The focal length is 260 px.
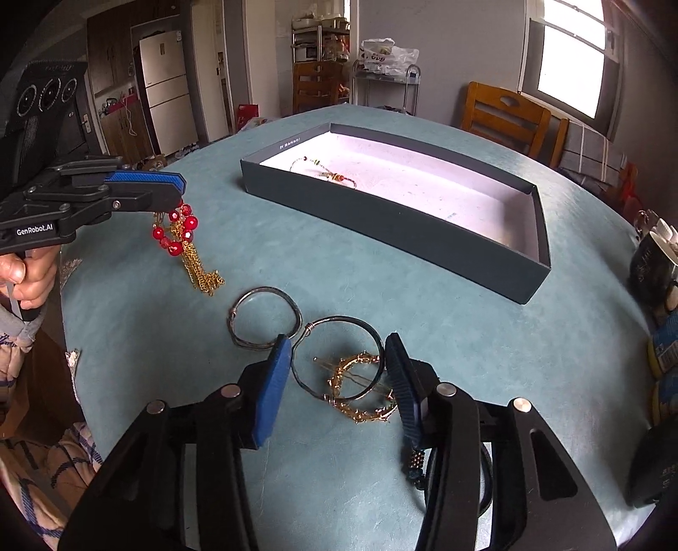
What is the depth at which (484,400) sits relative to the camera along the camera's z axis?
12.0cm

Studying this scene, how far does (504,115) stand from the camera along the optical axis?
32.93 inches

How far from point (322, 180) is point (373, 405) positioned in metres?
0.17

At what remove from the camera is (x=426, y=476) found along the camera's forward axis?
9.0 cm

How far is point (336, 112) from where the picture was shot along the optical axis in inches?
21.51

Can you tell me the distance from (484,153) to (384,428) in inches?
19.70

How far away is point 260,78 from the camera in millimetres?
1789

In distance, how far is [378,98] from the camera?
1.24 meters

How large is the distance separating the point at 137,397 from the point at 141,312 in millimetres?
71

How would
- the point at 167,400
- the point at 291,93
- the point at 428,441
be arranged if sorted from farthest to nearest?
the point at 291,93
the point at 167,400
the point at 428,441

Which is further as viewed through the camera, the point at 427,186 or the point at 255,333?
the point at 427,186

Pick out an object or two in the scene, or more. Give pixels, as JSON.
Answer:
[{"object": "wire bangle", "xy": [339, 358]}]

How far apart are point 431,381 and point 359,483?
6.6 centimetres

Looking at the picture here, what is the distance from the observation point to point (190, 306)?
16.5 cm

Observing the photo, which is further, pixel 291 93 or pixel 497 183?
pixel 291 93

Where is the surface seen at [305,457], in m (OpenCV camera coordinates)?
(-0.015, 0.087, 0.104)

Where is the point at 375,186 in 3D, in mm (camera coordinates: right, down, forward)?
(43, -99, 269)

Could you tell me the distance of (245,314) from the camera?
162 mm
